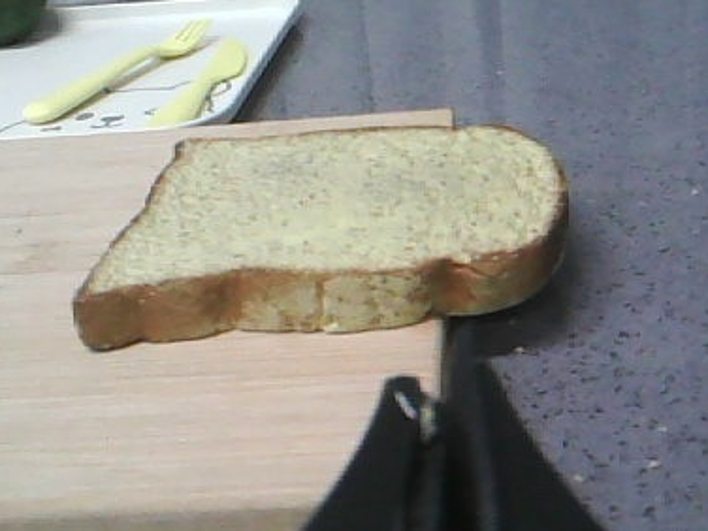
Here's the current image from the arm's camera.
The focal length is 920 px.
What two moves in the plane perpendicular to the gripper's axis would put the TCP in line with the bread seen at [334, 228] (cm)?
left by 3.2 centimetres; down by 4.0 centimetres
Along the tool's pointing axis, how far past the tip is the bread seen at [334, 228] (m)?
approximately 0.163 metres
